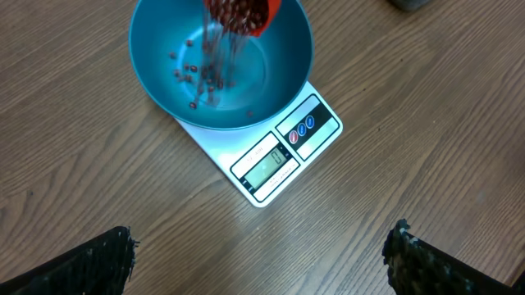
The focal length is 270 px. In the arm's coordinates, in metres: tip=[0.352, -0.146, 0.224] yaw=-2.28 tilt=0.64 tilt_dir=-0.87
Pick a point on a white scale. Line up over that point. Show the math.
White scale: pixel (261, 154)
Where the gripper would land: (238, 209)
Gap right in the picture ≈ 0.023 m
Gap up in the picture ≈ 0.063 m
Picture right, in the arm's axes = (cos(yaw), sin(yaw)) = (cos(-2.28), sin(-2.28)) = (-0.651, -0.759)
Picture up, in the arm's axes = (-sin(yaw), cos(yaw)) = (0.759, -0.651)
Move = gap right × picture right + gap up × picture up = 0.023 × (-0.651, -0.759) + 0.063 × (0.759, -0.651) = (0.033, -0.058) m
New position = tip + move = (0.352, -0.146) + (0.033, -0.058) = (0.385, -0.204) m
Distance to move = √(0.033² + (-0.058)²) = 0.067 m
Lined up before the move (within 0.02 m)? 0.067 ≥ 0.02, so no
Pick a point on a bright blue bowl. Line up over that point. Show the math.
Bright blue bowl: pixel (276, 56)
Where the gripper would land: (238, 209)
Gap right in the picture ≈ 0.036 m
Gap up in the picture ≈ 0.175 m
Picture right, in the arm's axes = (cos(yaw), sin(yaw)) = (cos(-2.28), sin(-2.28)) = (-0.651, -0.759)
Picture up, in the arm's axes = (-sin(yaw), cos(yaw)) = (0.759, -0.651)
Move = gap right × picture right + gap up × picture up = 0.036 × (-0.651, -0.759) + 0.175 × (0.759, -0.651) = (0.109, -0.141) m
New position = tip + move = (0.352, -0.146) + (0.109, -0.141) = (0.461, -0.287) m
Distance to move = √(0.109² + (-0.141)²) = 0.178 m
Lined up before the move (within 0.02 m)? 0.178 ≥ 0.02, so no
